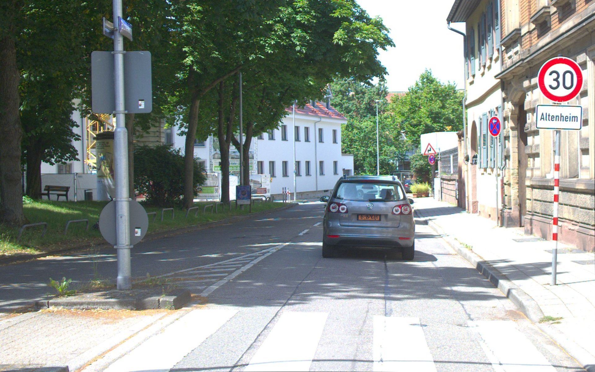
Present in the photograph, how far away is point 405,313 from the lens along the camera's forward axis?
41.2 ft

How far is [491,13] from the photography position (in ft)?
124

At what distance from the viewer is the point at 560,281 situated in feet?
49.1

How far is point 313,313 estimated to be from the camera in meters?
12.2

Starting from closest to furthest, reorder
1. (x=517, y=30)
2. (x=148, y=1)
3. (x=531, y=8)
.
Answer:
(x=531, y=8)
(x=517, y=30)
(x=148, y=1)

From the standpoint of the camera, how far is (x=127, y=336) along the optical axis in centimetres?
1001

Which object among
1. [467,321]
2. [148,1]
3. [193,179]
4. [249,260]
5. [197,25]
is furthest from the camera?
[193,179]

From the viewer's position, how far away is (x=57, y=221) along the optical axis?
2987 cm

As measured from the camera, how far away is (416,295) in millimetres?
14309

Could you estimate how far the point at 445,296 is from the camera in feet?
46.9

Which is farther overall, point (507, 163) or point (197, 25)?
point (197, 25)

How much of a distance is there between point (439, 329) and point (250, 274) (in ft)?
19.1

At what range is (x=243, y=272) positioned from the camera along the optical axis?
16927mm

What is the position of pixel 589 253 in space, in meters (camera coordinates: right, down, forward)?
(5.54, 1.33, 20.01)

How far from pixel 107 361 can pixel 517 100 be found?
2243 centimetres

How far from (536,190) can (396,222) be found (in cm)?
822

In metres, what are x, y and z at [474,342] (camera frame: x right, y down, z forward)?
(1.76, 1.56, 10.45)

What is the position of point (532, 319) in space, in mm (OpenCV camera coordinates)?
(2751, 1582, 12334)

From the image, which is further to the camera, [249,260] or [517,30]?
[517,30]

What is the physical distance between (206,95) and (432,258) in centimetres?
2495

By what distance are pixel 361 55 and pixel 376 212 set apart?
23.8 m

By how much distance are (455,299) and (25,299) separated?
5.57 meters

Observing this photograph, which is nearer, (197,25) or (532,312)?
(532,312)
